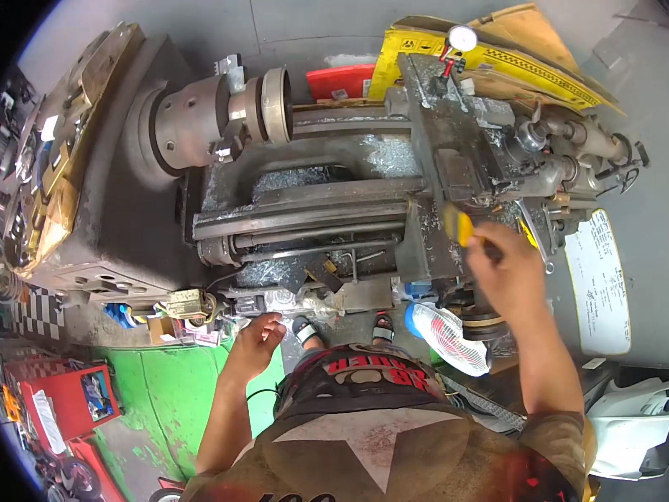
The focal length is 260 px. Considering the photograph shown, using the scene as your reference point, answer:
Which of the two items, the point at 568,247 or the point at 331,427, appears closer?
the point at 331,427

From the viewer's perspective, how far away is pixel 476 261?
27.0cm

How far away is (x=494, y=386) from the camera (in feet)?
2.466

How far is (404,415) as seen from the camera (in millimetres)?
231

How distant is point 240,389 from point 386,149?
2.027 ft

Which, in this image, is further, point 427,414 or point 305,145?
point 305,145

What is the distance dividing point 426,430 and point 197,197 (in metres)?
0.633

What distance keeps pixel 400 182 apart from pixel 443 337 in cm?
65.4

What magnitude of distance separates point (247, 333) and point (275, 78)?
40.8 centimetres

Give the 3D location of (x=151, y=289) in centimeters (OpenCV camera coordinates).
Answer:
(-37.0, 7.4, 41.6)

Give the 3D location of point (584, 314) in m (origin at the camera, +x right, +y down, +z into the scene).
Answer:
(1.070, 0.275, 0.684)

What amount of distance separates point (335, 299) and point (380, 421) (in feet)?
3.046

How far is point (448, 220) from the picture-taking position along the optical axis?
1.293 feet

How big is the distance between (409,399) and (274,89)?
0.450 m

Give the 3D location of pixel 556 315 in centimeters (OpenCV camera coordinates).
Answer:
(107.5, 31.5, 88.1)

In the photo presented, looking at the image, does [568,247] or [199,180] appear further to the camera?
[568,247]

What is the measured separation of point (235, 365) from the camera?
367mm

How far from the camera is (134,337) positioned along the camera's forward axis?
125.4 centimetres

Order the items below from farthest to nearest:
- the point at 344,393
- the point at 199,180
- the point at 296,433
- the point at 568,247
the point at 568,247 → the point at 199,180 → the point at 344,393 → the point at 296,433

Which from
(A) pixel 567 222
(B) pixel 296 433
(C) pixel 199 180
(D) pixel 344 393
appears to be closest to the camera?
(B) pixel 296 433

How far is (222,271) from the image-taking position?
0.667 metres

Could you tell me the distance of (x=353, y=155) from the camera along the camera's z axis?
69.6 centimetres

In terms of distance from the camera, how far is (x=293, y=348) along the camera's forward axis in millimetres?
1321
